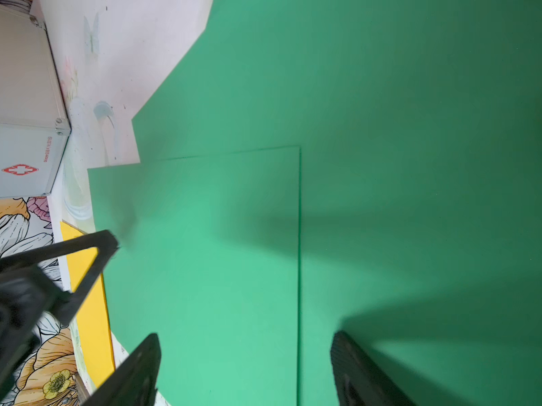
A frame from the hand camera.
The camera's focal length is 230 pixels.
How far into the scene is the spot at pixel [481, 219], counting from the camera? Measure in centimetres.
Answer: Roughly 7.3 centimetres from the viewpoint.
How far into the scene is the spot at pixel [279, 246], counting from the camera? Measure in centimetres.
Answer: Roughly 11.5 centimetres from the viewpoint.
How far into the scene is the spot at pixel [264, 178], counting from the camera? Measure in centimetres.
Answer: Roughly 11.5 centimetres from the viewpoint.
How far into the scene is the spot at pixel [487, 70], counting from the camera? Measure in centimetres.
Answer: Roughly 6.9 centimetres from the viewpoint.
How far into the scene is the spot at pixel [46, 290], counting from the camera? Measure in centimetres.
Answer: Roughly 8.5 centimetres from the viewpoint.
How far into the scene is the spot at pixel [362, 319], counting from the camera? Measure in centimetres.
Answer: Roughly 9.6 centimetres from the viewpoint.
